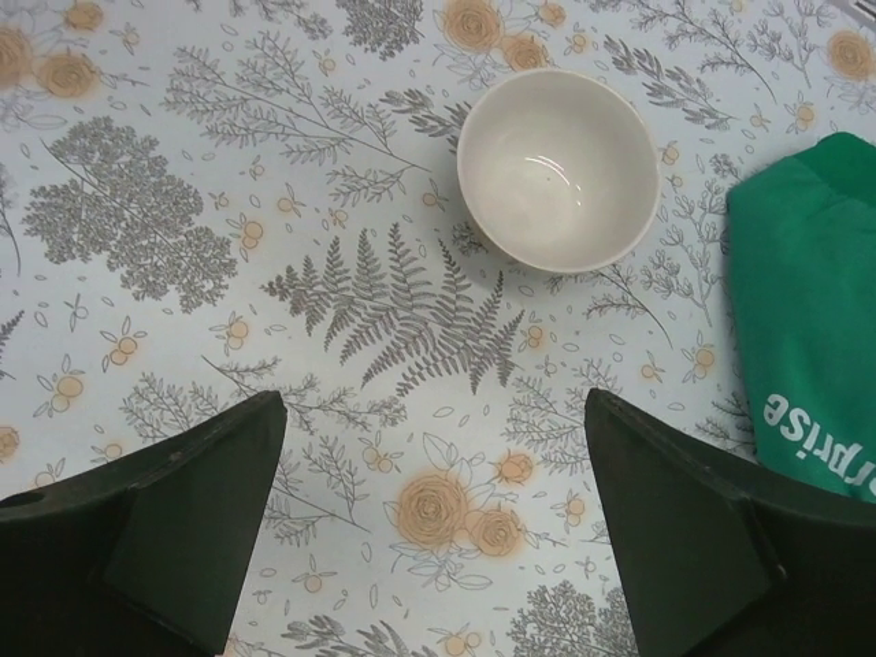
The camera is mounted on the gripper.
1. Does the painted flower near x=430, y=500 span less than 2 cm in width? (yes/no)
No.
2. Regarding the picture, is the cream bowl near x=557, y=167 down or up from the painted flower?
Up.
